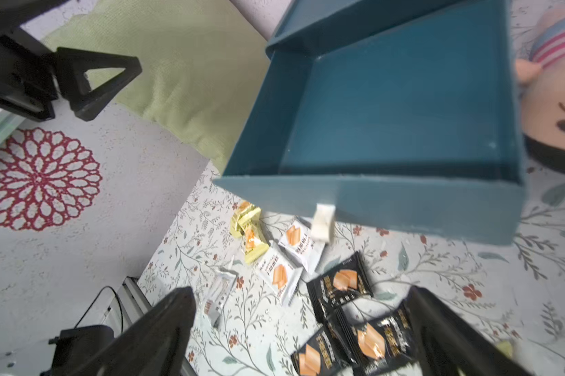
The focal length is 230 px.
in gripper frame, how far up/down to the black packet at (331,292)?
down: 16.6 cm

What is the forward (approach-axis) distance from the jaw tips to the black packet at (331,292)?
13.1 cm

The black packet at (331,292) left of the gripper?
nope

